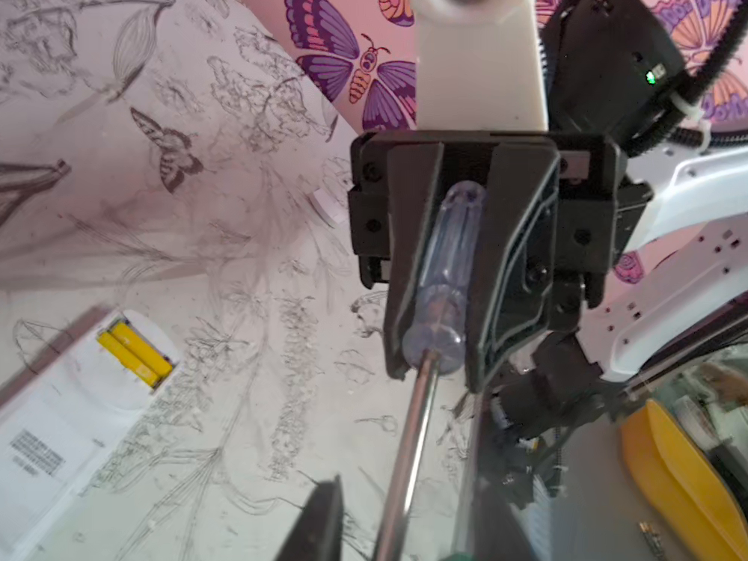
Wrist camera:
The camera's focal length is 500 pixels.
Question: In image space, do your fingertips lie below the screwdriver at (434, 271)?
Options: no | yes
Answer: yes

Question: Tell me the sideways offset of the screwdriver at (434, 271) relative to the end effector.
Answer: right 0.4 inches

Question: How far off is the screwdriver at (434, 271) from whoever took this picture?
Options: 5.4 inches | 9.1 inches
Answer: 5.4 inches

